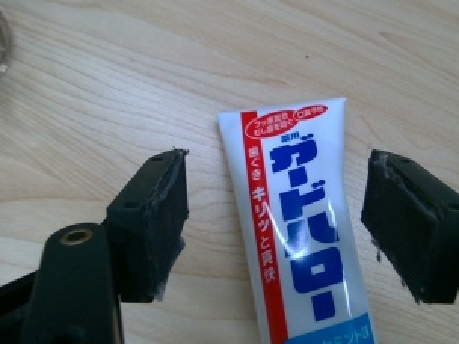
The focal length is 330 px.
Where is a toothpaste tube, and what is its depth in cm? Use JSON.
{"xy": [283, 139], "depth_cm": 14.2}
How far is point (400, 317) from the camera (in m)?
0.142
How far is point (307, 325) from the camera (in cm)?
10.5
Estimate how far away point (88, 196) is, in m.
0.146
